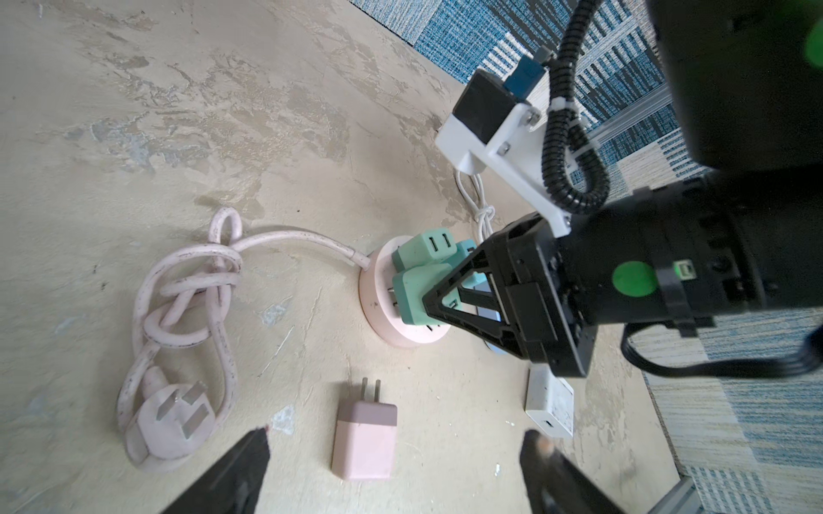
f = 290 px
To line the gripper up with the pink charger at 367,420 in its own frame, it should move 1.9 cm left and 10.8 cm down.
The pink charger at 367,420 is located 13.1 cm from the end effector's fingertips.
